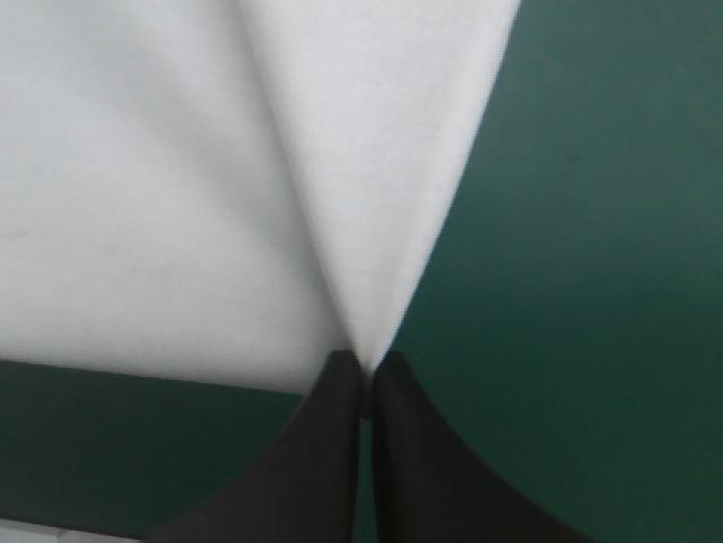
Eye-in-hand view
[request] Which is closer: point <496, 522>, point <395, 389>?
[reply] point <496, 522>
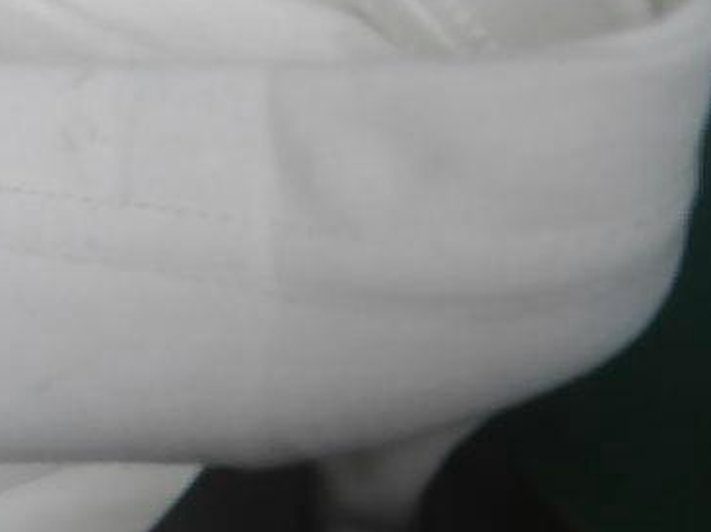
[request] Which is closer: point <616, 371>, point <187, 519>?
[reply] point <187, 519>
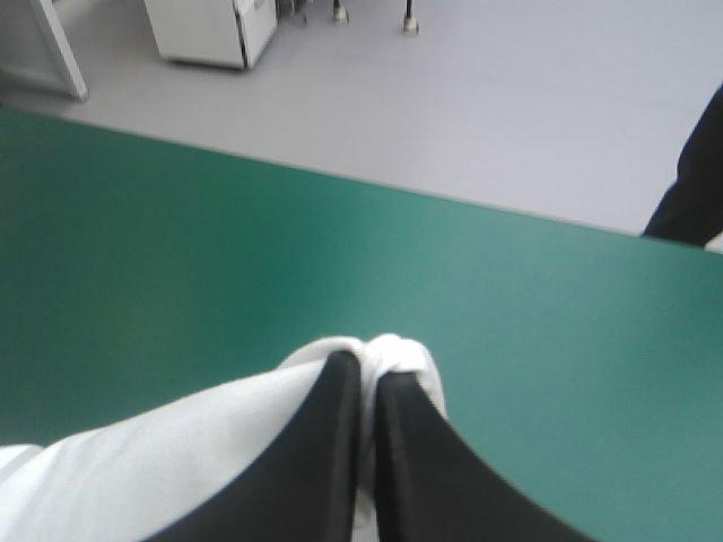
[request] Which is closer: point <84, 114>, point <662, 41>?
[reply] point <84, 114>
